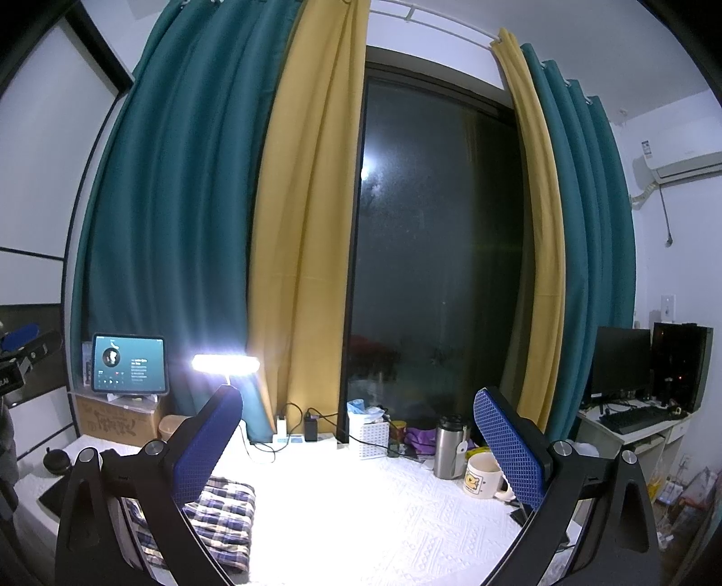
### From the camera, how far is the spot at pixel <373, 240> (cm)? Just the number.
82.7

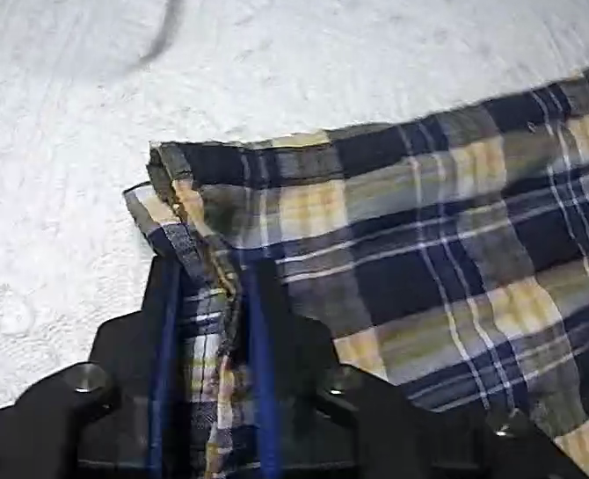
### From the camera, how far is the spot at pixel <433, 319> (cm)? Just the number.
13.0

